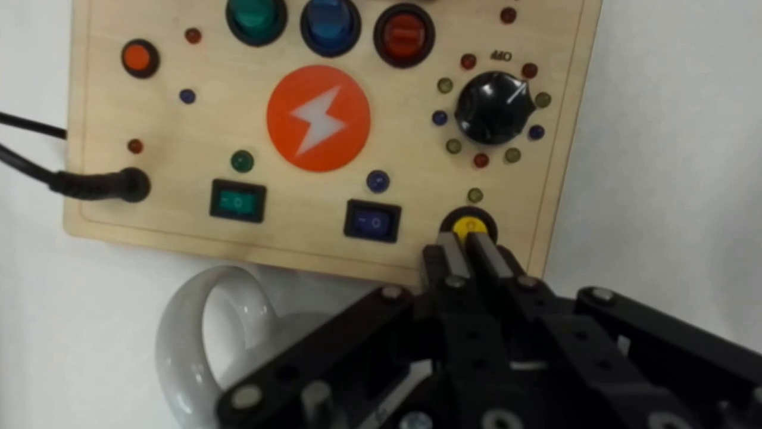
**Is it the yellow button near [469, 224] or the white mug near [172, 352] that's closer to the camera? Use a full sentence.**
Comparing how far the yellow button near [469, 224] and the white mug near [172, 352] are from the camera, the nearer is the white mug.

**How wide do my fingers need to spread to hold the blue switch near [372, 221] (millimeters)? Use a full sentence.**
To fit around the blue switch near [372, 221], the fingers should spread 21 millimeters.

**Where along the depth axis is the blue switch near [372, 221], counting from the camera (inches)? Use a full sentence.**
The distance between the lens and the blue switch near [372, 221] is 6.7 inches.

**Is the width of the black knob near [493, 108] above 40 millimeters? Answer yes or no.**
no

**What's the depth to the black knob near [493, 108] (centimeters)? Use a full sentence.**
Along the camera's viewing axis, the black knob near [493, 108] is 15.4 centimeters out.

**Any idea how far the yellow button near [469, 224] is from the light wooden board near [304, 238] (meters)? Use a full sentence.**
The direct distance between the yellow button near [469, 224] and the light wooden board near [304, 238] works out to 0.065 meters.

